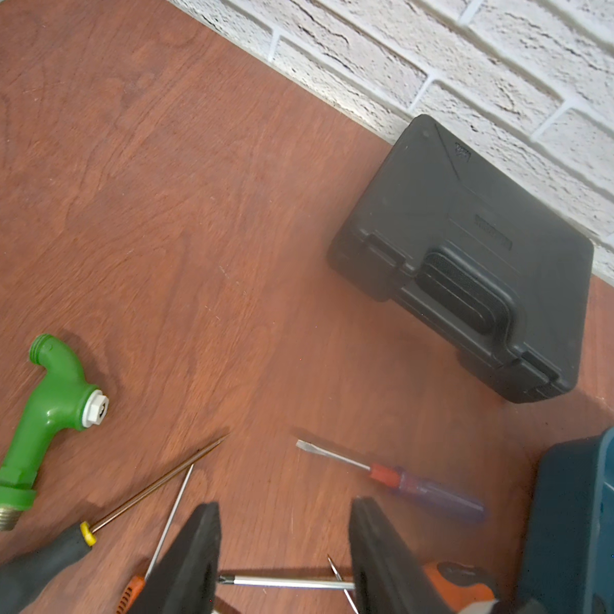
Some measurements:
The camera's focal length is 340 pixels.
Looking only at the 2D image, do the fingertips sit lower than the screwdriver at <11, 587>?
no

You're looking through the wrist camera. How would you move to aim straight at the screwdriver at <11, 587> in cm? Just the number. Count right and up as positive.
(-14.4, -11.0)

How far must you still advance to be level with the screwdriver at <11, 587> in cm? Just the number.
3.6

